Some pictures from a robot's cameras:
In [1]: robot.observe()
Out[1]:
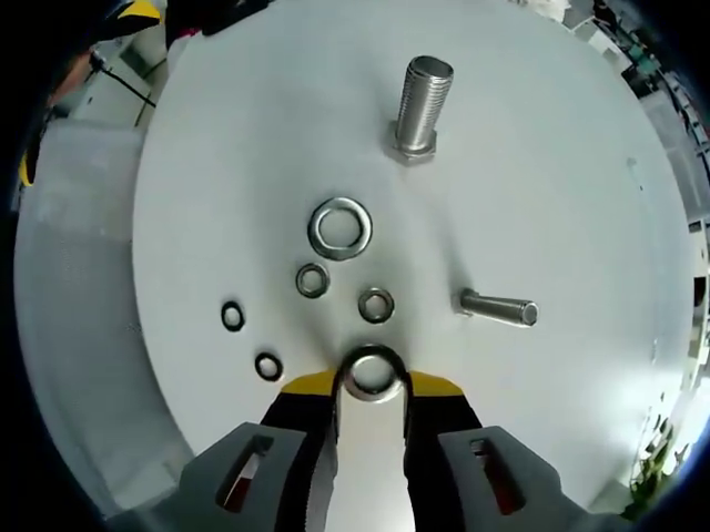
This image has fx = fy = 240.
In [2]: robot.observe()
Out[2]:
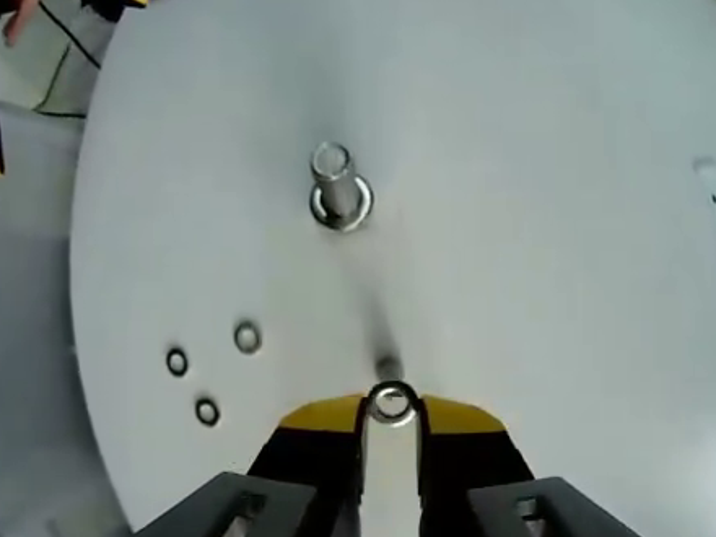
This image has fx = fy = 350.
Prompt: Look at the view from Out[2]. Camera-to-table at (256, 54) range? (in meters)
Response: 0.23

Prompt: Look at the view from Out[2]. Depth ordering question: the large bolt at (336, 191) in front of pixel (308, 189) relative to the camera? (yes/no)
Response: yes

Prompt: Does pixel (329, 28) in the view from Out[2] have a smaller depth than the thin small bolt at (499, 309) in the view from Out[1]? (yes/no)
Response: no

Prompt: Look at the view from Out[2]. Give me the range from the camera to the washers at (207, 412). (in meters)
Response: 0.19

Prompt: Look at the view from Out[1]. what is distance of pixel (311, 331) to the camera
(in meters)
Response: 0.13

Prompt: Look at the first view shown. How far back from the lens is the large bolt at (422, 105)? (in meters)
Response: 0.08

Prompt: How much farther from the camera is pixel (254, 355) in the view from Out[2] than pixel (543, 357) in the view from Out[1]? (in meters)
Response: 0.08

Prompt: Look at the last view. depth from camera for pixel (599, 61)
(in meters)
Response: 0.21

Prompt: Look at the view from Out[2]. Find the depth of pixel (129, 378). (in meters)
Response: 0.20

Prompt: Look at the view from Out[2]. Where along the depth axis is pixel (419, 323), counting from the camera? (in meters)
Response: 0.19

